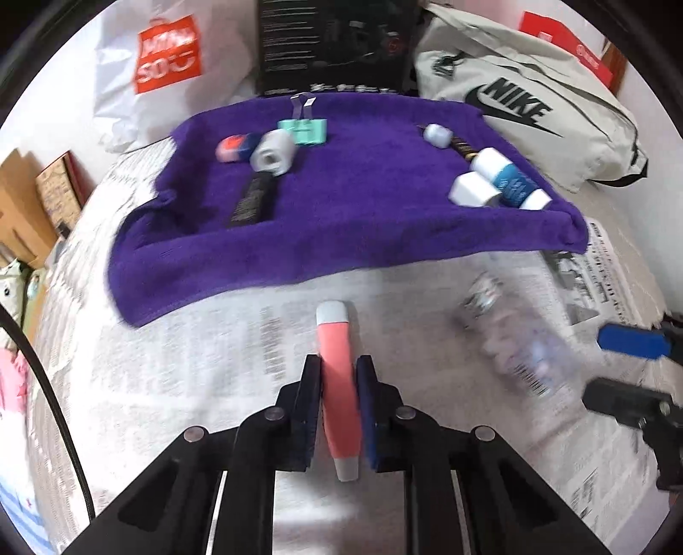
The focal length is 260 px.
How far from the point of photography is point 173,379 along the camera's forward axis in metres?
0.119

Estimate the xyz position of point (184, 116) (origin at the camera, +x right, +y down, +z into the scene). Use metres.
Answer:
(-0.194, -0.228, 0.230)

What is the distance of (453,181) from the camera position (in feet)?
0.671

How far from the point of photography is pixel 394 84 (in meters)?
0.289

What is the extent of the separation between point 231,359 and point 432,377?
10.7cm

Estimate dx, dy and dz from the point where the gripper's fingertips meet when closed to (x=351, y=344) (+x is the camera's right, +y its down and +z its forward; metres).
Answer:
(0.008, -0.010, 0.006)

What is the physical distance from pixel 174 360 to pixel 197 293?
42 millimetres

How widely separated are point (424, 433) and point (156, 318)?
15.6 centimetres

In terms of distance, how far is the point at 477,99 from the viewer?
246 mm

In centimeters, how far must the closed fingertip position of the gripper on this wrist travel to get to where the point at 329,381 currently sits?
1.7

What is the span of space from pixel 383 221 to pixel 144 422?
0.567 feet

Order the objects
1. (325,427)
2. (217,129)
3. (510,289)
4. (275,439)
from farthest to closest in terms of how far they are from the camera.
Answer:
(217,129) > (510,289) > (325,427) > (275,439)

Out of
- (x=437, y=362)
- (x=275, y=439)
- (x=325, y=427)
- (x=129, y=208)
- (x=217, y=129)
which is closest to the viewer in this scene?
(x=275, y=439)

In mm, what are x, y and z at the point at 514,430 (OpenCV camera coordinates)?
(100, 76, 109)

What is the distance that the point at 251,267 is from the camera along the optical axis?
0.445 ft

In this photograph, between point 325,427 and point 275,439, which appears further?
point 325,427

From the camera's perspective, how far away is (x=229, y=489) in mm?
47

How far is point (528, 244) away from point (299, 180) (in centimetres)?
19.4

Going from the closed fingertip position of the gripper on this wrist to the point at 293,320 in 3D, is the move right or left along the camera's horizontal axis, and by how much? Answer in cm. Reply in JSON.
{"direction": "left", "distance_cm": 2.4}

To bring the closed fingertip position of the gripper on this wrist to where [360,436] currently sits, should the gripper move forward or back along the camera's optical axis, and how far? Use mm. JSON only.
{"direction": "back", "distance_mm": 26}

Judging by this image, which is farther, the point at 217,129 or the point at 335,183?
the point at 217,129

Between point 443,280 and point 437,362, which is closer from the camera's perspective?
point 437,362

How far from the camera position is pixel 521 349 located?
0.106 metres

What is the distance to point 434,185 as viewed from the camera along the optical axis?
0.199m

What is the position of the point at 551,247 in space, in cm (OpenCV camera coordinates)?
(19.4, -4.5, 17.7)

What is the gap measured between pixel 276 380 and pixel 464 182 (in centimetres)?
18.6

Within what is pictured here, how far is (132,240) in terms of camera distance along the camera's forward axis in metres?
0.116
